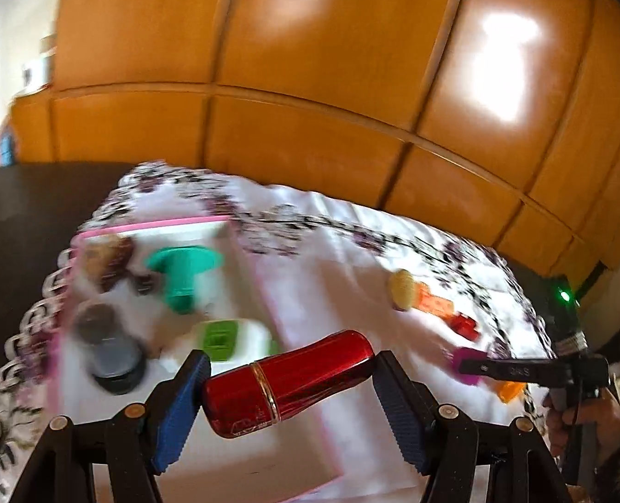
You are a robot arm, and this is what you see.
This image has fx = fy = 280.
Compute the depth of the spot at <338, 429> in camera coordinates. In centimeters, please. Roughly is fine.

20 centimeters.

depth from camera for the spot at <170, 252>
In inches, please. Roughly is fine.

10 inches.

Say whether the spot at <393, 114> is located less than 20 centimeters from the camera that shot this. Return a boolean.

False

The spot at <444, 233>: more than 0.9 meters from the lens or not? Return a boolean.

False

